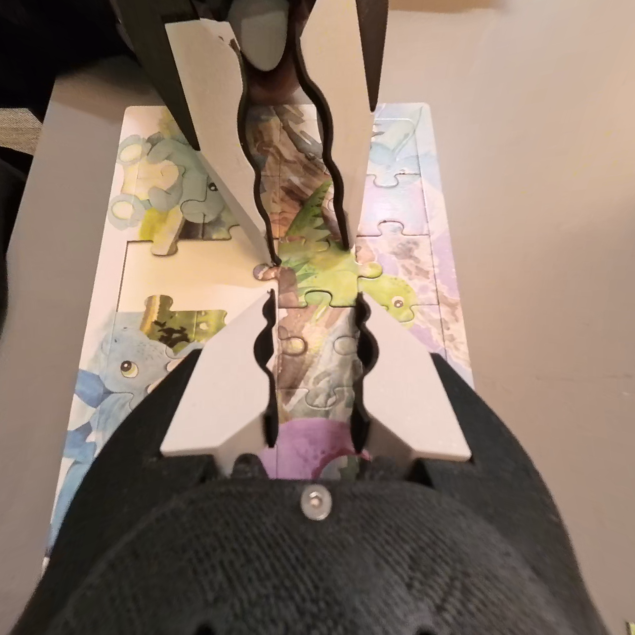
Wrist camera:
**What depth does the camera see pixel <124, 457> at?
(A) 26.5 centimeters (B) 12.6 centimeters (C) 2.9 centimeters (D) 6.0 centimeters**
D

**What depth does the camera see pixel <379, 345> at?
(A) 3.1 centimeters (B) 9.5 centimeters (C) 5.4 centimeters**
B

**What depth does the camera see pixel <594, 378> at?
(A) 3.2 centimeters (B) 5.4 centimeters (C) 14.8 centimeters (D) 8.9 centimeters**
C

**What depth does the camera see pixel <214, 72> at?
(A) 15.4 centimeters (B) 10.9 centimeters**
B

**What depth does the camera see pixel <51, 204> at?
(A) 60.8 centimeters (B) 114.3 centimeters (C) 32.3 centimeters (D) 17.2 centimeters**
D

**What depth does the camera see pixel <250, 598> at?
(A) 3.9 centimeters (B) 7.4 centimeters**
A

